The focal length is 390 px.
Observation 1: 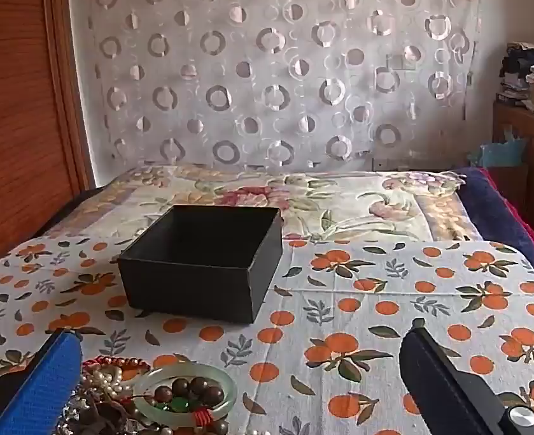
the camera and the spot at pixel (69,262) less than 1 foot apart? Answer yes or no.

No.

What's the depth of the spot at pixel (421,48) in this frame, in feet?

Somewhere near 6.2 feet.

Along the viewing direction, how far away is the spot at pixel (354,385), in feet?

Roughly 0.8 feet from the viewpoint.

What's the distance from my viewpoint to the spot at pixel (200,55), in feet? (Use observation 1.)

6.8 feet from the camera.

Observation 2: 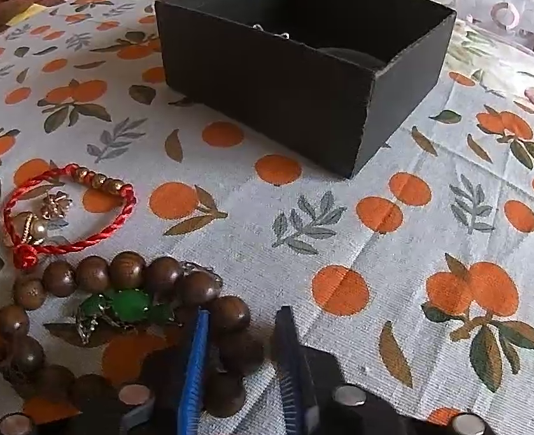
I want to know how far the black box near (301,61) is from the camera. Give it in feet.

It's about 0.5 feet away.

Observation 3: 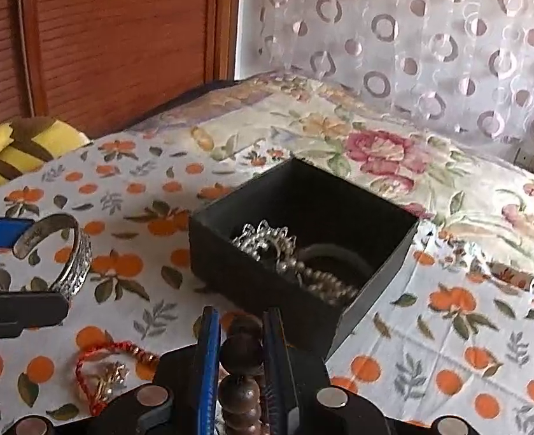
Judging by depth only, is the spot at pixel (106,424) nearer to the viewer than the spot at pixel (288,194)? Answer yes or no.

Yes.

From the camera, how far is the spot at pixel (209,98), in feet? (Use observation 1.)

7.1 feet or so.

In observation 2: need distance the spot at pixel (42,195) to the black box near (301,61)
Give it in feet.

Roughly 0.4 feet in a straight line.

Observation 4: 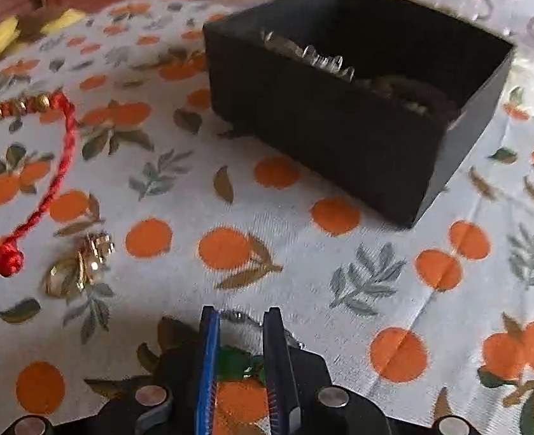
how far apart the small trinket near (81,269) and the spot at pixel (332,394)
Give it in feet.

Approximately 0.4 feet.

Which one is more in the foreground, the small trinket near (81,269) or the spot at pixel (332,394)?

The spot at pixel (332,394), by the look of it.

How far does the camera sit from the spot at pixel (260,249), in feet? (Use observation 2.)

It's 0.5 feet away.

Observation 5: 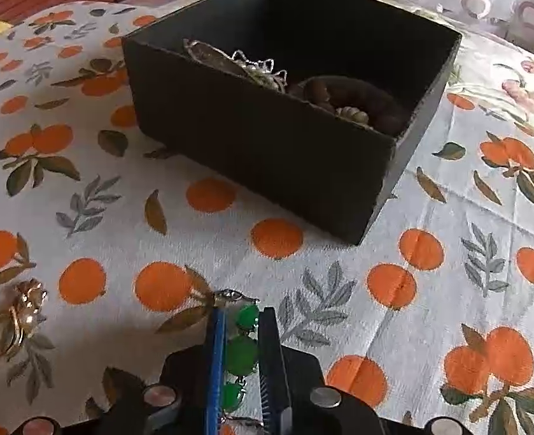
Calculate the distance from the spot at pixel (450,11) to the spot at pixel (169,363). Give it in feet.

Close to 6.9 feet.

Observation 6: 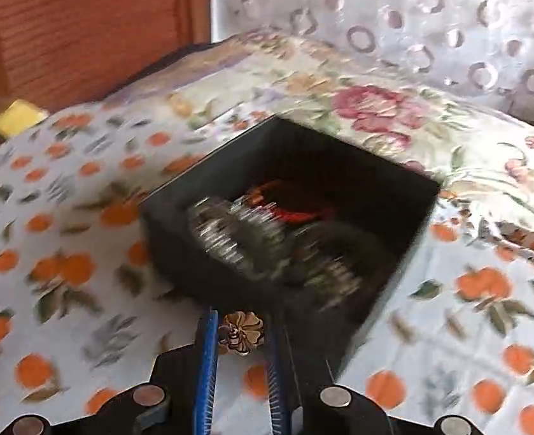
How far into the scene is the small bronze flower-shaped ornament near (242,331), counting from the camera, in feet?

It's 0.4 feet away.

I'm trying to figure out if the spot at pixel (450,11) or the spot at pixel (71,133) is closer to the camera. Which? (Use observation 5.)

I'd say the spot at pixel (71,133).

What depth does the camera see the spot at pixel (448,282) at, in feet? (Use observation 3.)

1.0 feet or so.

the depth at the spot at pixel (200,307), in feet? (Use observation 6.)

About 0.7 feet.

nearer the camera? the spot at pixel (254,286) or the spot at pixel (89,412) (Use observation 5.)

The spot at pixel (89,412) is closest.

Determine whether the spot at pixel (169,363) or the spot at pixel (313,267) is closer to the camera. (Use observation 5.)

The spot at pixel (169,363), by the look of it.

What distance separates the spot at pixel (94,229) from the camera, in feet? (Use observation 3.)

The depth is 1.1 feet.

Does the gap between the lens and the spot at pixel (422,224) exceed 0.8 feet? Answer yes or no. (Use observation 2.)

No.

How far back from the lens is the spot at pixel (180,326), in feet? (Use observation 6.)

The depth is 0.7 feet.

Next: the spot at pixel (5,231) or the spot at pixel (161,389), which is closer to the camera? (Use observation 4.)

The spot at pixel (161,389) is nearer the lens.

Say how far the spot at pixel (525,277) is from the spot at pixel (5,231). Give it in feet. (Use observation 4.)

Around 0.8 feet, point to point.

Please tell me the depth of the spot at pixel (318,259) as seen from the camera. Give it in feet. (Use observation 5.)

The spot at pixel (318,259) sits about 0.5 feet away.

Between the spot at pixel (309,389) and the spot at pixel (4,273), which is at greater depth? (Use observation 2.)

The spot at pixel (4,273), it's more distant.

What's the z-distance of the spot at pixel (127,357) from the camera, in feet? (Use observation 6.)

0.6 feet, roughly.

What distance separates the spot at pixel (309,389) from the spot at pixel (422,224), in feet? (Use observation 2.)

It's about 0.3 feet.

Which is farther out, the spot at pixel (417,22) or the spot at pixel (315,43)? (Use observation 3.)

The spot at pixel (315,43) is farther.

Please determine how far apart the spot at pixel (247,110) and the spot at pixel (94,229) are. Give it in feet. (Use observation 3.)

~3.0 feet

